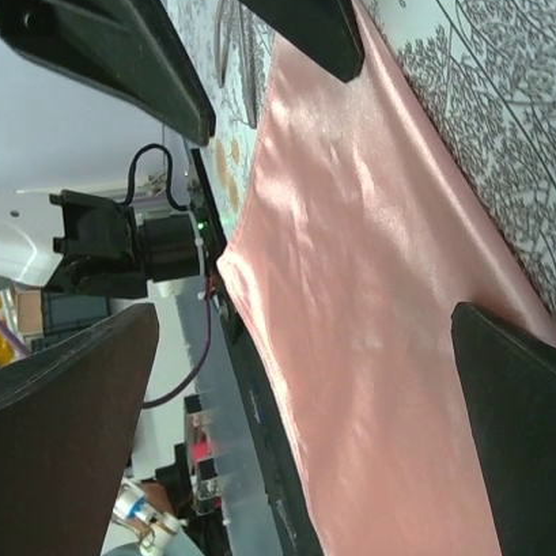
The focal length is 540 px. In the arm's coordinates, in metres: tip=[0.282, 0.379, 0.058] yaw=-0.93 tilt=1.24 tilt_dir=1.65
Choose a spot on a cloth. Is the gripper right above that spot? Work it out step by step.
Cloth: at (365, 234)
Going straight down, the gripper lands at: (433, 291)
Offset right in the picture ≈ -0.045 m
Offset up in the picture ≈ 0.005 m
Picture right, in the arm's axes = (cos(yaw), sin(yaw)) = (cos(-0.93), sin(-0.93)) = (0.598, -0.802)
Picture up, in the arm's axes = (-sin(yaw), cos(yaw)) = (0.802, 0.598)
Move = offset right * picture right + offset up * picture up = -0.045 * (0.598, -0.802) + 0.005 * (0.802, 0.598) = (-0.023, 0.039) m
Target = tip + move = (0.282, 0.379) + (-0.023, 0.039) = (0.259, 0.418) m
Length of the move = sqrt((-0.023)^2 + 0.039^2) = 0.045 m
Lined up (within 0.02 m)? 0.045 >= 0.02, so no
